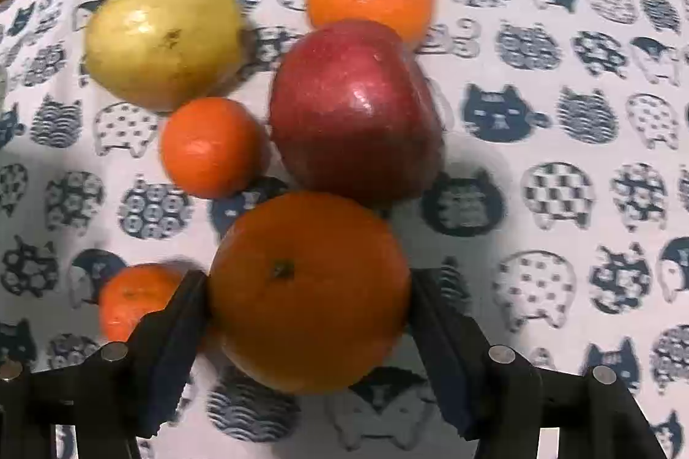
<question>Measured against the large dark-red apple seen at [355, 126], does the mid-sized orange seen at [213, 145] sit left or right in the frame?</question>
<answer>left</answer>
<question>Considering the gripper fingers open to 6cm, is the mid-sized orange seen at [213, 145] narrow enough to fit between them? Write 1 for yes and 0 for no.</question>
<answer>1</answer>
